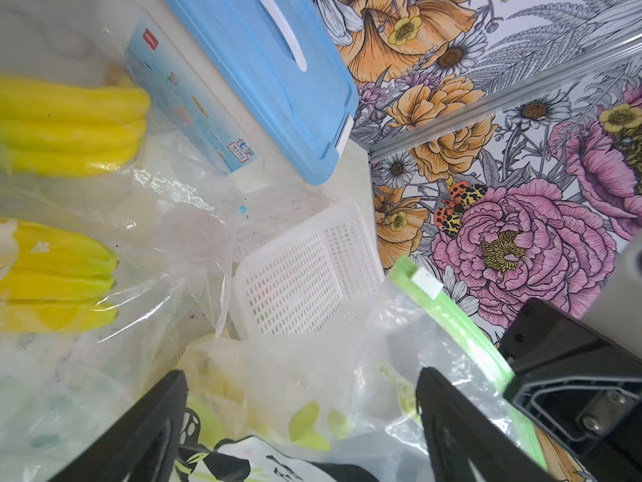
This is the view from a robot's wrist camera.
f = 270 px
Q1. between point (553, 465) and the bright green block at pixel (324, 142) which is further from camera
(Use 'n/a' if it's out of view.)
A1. n/a

Q2. Can you tell me which is farther away, point (376, 192) or point (447, 125)?
A2. That's point (376, 192).

Q3. Estimate the distance that separates point (605, 127) and point (435, 222).
A3. Somewhere around 39.5 centimeters.

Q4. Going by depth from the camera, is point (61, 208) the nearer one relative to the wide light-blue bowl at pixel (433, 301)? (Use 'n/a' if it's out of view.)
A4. n/a

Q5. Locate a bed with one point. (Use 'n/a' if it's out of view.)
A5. n/a

